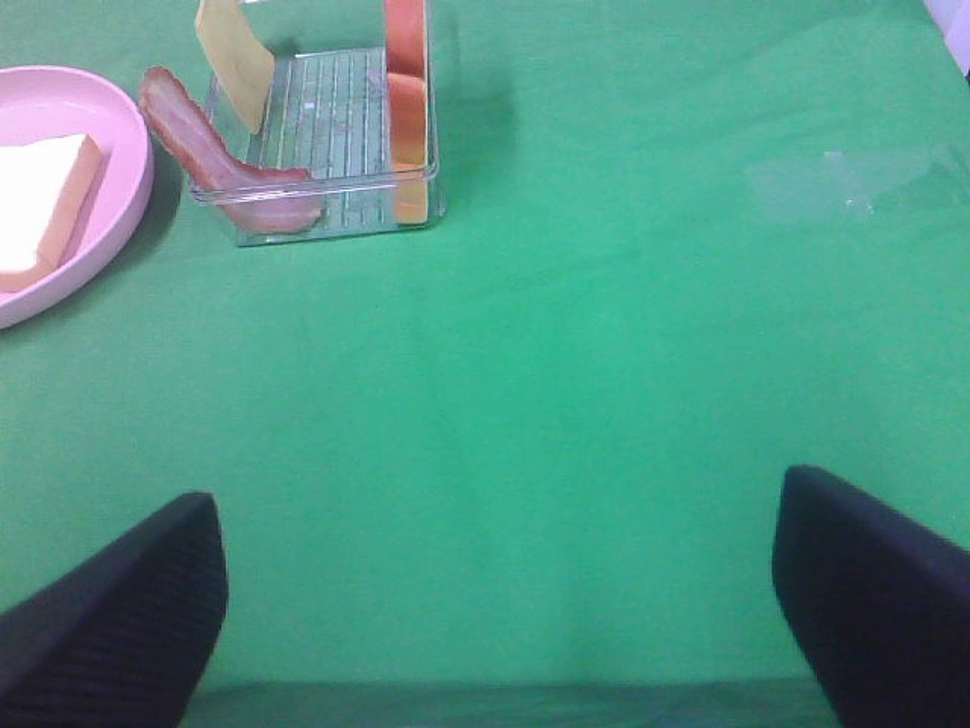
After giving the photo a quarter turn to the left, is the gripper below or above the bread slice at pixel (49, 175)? above
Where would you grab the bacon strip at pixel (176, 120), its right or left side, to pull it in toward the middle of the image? right
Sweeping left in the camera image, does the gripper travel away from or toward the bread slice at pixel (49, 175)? toward
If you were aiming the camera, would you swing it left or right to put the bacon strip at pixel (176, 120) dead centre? left
